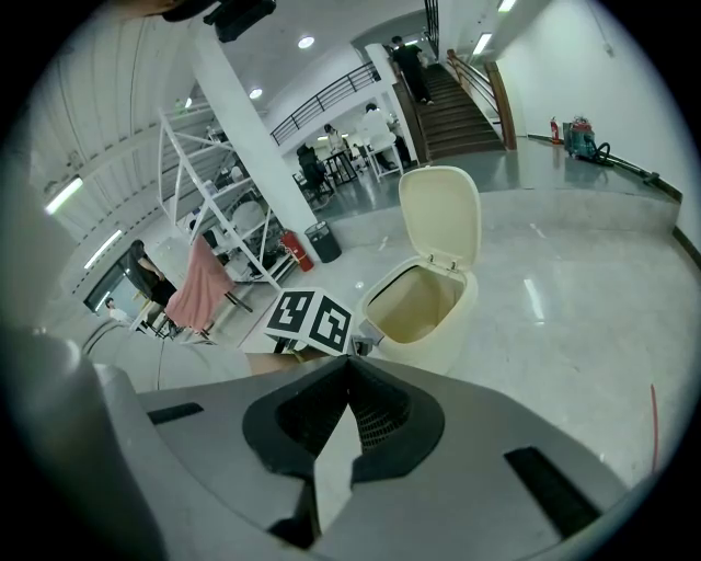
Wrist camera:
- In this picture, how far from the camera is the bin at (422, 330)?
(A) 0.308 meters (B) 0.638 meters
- B
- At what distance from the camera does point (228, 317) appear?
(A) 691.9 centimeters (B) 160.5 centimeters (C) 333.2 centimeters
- B
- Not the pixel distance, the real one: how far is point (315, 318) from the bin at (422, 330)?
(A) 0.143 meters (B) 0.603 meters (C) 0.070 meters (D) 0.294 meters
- B
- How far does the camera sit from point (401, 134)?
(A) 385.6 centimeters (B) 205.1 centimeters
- B
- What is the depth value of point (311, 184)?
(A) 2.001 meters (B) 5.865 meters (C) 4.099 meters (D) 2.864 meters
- D
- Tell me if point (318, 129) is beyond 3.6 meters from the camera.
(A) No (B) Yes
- B
